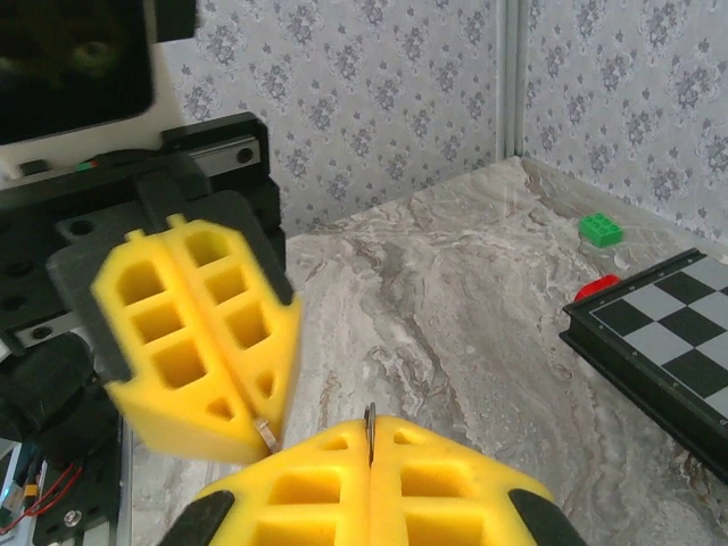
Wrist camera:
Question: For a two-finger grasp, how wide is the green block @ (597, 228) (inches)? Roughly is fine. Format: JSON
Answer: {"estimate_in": 2}

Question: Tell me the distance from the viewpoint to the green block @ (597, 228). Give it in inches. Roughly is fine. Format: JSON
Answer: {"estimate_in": 23}

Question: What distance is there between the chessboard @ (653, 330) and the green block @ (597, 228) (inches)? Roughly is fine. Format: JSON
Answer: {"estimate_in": 8}

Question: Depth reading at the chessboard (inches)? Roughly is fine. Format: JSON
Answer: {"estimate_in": 16}

